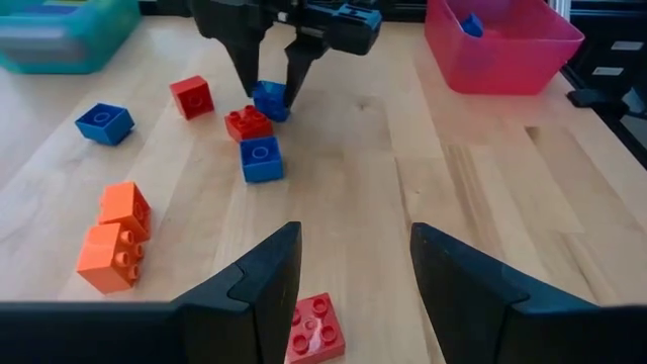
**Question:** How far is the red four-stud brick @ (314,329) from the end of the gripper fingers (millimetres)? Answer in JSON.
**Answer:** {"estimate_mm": 96}

